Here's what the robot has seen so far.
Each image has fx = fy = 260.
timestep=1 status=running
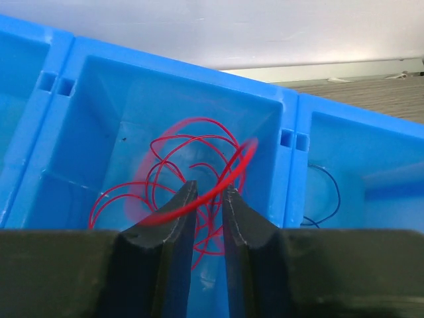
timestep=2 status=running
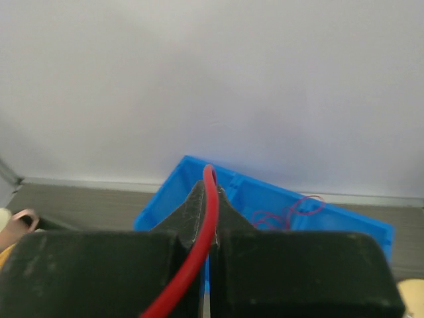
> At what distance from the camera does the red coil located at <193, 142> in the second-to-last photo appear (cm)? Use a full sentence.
Looking through the camera, the red coil located at <193, 142> in the second-to-last photo is about 26.8 cm away.
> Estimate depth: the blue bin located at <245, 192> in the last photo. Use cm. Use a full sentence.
In camera coordinates, the blue bin located at <245, 192> in the last photo has a depth of 60.2 cm.
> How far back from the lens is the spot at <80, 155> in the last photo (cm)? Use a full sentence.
The depth of the spot at <80, 155> in the last photo is 70.1 cm.
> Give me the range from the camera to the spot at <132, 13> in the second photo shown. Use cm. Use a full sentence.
The spot at <132, 13> in the second photo shown has a depth from the camera of 40.4 cm.
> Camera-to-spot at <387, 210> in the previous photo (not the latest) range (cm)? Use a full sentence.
The spot at <387, 210> in the previous photo (not the latest) lies at roughly 25.5 cm from the camera.
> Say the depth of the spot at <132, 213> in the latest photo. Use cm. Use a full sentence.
The camera sees the spot at <132, 213> in the latest photo at a depth of 68.1 cm.
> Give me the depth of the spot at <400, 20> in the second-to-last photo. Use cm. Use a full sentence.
Measured from the camera, the spot at <400, 20> in the second-to-last photo is 28.6 cm away.
